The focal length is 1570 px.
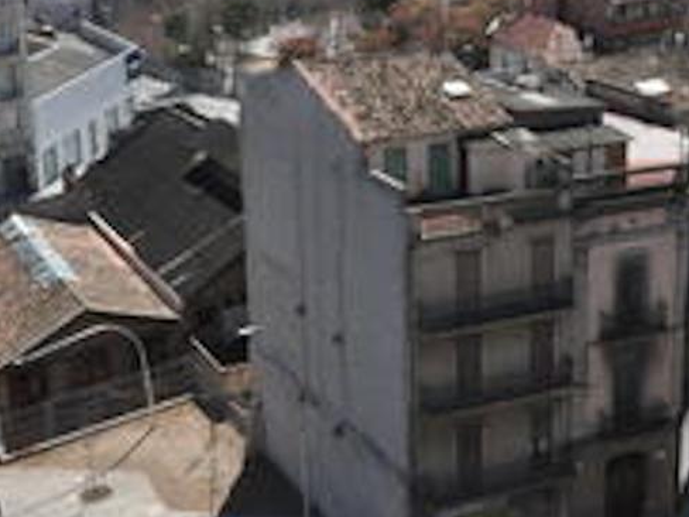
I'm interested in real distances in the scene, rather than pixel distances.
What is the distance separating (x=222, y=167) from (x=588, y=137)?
3268cm

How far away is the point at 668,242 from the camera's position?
50.4 metres

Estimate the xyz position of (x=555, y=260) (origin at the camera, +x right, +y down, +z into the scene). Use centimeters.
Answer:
(659, 7, 4871)

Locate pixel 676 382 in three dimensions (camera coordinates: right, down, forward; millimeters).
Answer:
(11198, 4162, 52438)

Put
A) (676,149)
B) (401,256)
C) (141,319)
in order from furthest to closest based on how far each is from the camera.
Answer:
(141,319)
(676,149)
(401,256)

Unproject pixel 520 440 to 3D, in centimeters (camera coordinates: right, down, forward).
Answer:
(565, 583, 5020)

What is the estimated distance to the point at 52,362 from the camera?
66.7 m

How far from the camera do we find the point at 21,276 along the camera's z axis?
73.0m

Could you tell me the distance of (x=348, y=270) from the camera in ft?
167

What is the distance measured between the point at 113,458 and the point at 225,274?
40.4ft

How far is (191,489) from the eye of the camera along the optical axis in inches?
2322

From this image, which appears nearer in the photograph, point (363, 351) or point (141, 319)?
point (363, 351)

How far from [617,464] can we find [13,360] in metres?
26.4

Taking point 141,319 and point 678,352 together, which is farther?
point 141,319

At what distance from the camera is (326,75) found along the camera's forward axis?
51.4m

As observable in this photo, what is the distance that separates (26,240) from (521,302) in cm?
3523

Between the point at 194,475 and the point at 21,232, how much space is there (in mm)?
22659

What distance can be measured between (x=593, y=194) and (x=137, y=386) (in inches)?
1031

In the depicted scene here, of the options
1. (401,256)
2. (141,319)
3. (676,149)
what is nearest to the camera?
(401,256)

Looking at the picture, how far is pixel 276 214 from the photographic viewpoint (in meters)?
56.0

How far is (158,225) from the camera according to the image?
78.3 metres

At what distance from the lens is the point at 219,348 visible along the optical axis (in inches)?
2804

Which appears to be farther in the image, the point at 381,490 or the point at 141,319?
the point at 141,319
